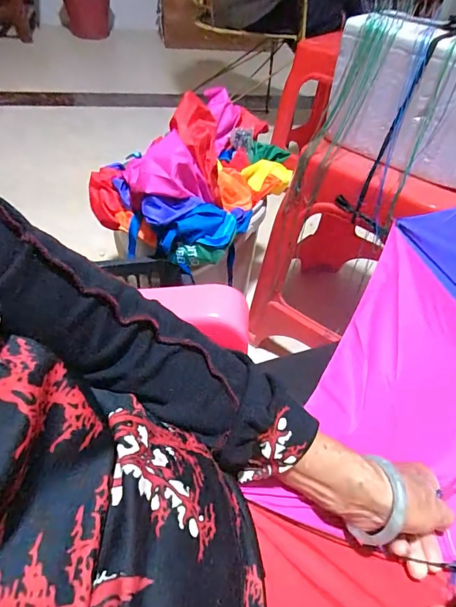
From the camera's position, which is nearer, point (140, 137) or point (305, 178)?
point (305, 178)

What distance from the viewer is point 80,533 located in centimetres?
19.7

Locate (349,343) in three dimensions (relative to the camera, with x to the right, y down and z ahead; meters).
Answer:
(0.126, 0.042, 0.414)

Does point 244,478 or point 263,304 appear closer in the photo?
point 244,478

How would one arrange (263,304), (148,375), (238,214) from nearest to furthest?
(148,375), (238,214), (263,304)

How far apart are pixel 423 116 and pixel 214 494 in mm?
618

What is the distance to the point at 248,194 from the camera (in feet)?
2.921

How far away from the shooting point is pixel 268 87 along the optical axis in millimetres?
1953

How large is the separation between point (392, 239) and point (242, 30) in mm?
1367

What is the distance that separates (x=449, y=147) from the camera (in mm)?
601

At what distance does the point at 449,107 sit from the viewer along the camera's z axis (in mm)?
581

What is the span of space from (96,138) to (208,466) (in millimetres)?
1584

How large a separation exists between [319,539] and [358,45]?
2.250ft

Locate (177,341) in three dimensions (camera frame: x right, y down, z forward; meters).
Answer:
(-0.038, 0.030, 0.313)

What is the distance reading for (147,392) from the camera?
11.97 inches

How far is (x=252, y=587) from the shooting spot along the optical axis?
250 mm

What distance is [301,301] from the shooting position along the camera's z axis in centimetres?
122.3

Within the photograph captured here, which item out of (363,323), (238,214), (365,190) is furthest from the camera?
(238,214)

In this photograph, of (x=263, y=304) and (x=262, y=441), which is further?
(x=263, y=304)

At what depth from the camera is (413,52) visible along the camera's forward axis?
588mm

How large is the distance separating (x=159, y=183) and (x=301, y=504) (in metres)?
0.537

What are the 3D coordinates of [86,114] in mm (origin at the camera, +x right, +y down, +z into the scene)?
(-573, -770, 1728)

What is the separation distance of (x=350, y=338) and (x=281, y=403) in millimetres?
132
